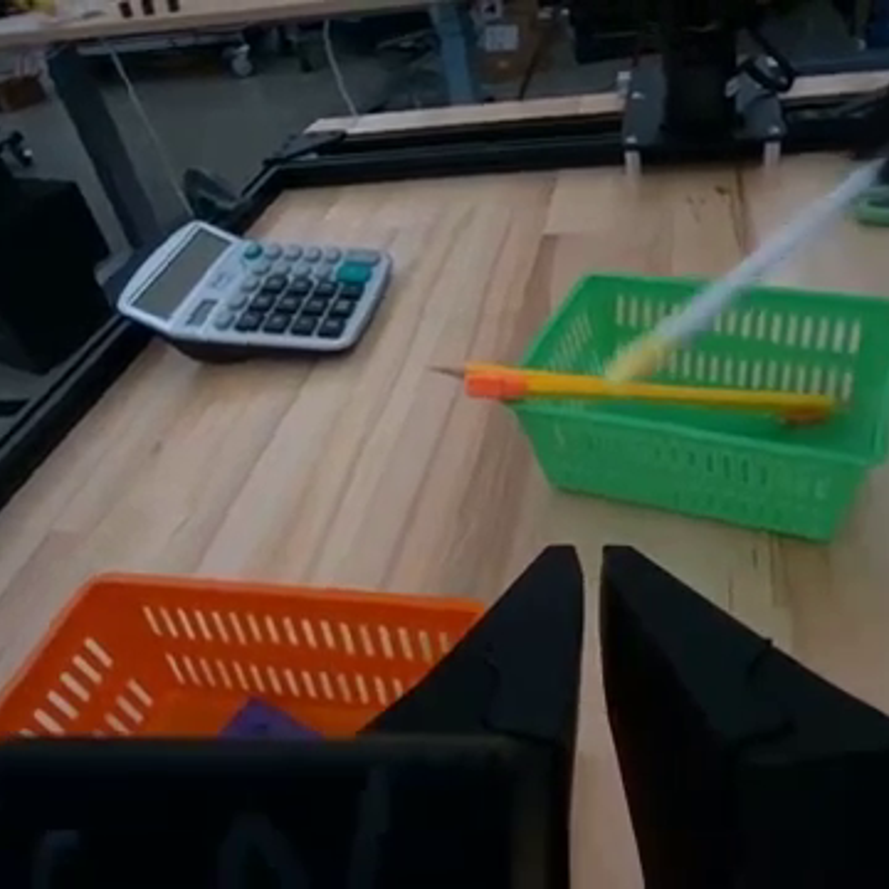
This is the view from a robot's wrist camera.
How far are the fingers' ends from the orange-yellow pencil at 648,391, in centimetres? Tell me briefly. Around 23.2 cm, I'd say.
